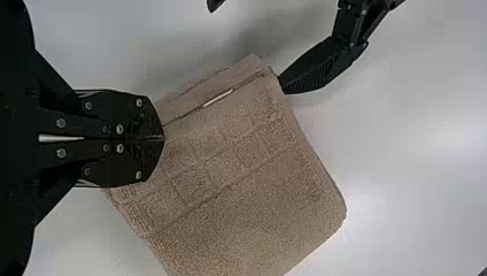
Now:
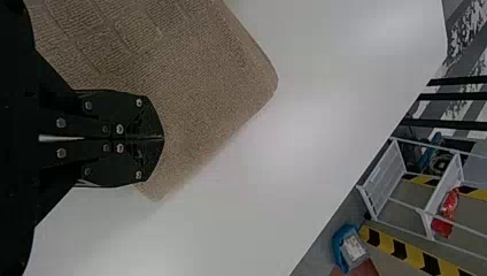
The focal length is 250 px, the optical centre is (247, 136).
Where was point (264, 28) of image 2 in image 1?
[337, 169]
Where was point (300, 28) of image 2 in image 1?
[371, 173]
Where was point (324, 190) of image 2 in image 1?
out of view
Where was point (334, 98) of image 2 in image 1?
[392, 246]
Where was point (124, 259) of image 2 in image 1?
out of view
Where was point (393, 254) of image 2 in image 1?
out of view
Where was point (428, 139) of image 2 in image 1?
out of view
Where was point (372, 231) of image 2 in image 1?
out of view
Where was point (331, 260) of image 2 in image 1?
out of view
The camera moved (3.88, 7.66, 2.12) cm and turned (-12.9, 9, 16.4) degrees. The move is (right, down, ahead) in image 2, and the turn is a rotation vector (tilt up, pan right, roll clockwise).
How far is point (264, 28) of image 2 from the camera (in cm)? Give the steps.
Match in image 1: (337, 169)
Lens distortion: small
Corrected for the turn = (337, 169) rotated by (12.9, -9, -16.4) degrees = (293, 93)
Parallax in y = 93 − 28 = 65 px
Pixels from centre = 93 − 136 = -43 px
Depth = (focal length × move down − pixels from centre × move ahead) ÷ parallax = (250 × 7.66 − (-43) × 2.12) ÷ 65 = (1915 − (-91.16)) ÷ 65 = 2006.16 ÷ 65 = 30.9 cm
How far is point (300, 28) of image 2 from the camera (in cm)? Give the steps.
Match in image 1: (371, 173)
Lens distortion: small
Corrected for the turn = (371, 173) rotated by (12.9, -9, -16.4) degrees = (323, 87)
Parallax in y = 87 − 28 = 59 px
Pixels from centre = 87 − 136 = -49 px
Depth = (focal length × move down − pixels from centre × move ahead) ÷ parallax = (250 × 7.66 − (-49) × 2.12) ÷ 59 = (1915 − (-103.88)) ÷ 59 = 2018.88 ÷ 59 = 34.2 cm
